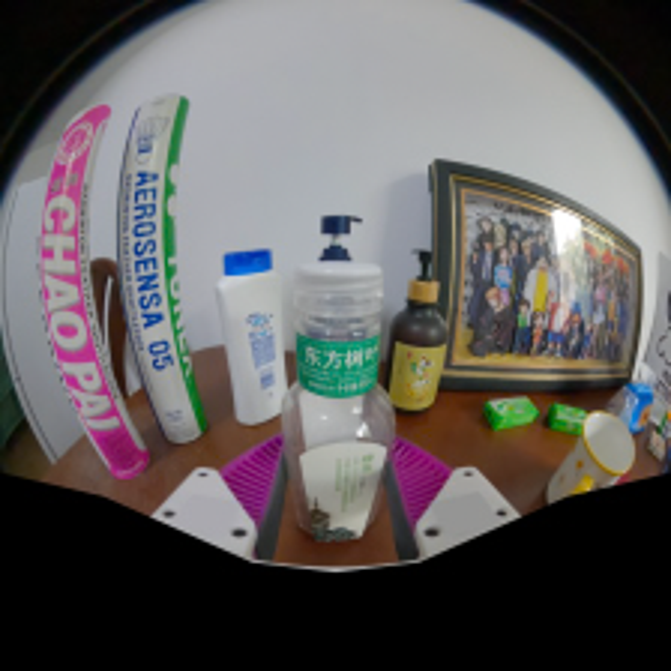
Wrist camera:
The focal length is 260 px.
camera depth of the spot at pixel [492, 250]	322 millimetres.
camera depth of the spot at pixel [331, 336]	97 millimetres.
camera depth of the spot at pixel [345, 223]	252 millimetres.
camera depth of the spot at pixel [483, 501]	68 millimetres.
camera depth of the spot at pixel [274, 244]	425 millimetres.
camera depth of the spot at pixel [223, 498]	75 millimetres.
